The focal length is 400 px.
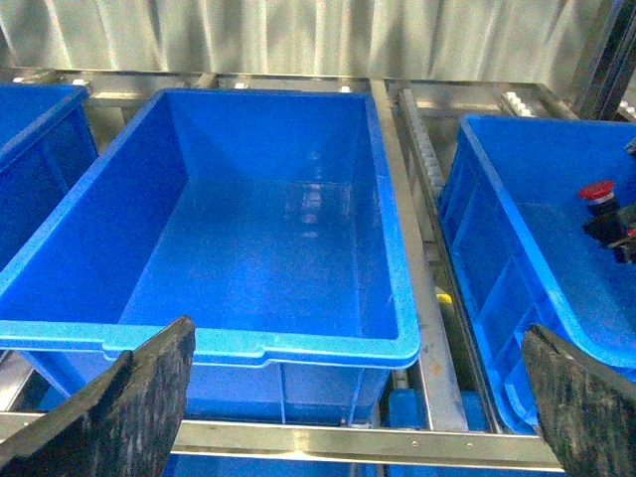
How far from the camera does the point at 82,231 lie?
41.7 cm

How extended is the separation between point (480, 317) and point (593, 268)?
254 mm

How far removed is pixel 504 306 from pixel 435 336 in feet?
0.27

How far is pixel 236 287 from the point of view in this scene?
0.56 metres

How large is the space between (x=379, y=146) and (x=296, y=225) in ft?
0.64

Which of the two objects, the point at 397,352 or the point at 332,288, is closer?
the point at 397,352

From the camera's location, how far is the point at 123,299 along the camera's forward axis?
50.9cm

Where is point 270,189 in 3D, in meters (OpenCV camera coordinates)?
(-0.088, -0.103, 0.748)

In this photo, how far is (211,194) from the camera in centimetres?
72.9

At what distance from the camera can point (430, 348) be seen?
1.441ft

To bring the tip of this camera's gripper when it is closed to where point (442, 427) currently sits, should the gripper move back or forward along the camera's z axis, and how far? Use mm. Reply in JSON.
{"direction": "forward", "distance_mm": 280}

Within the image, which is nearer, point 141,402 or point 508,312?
point 141,402

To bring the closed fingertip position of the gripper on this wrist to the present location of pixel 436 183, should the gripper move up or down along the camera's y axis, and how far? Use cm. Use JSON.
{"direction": "up", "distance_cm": 12.9}

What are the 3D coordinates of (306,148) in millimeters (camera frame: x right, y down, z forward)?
(-20, -173, 717)

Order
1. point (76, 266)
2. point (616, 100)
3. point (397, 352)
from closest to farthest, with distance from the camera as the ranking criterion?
point (397, 352) < point (76, 266) < point (616, 100)

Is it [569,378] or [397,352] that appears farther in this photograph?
[397,352]

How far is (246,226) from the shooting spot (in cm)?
66.0

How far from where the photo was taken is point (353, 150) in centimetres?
71.9

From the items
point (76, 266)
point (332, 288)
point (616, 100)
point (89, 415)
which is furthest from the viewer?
point (616, 100)

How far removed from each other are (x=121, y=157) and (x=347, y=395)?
39.9 cm

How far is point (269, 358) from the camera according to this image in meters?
0.29

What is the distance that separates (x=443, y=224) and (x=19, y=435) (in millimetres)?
623

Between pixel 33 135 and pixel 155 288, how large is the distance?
27.0cm

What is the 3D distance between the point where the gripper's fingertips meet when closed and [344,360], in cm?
19.4

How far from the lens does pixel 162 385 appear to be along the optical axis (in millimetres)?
83

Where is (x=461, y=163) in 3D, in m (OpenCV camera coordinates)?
(0.215, -0.121, 0.592)

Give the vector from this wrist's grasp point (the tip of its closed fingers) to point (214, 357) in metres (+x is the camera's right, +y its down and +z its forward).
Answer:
(-0.083, 0.059, 0.181)
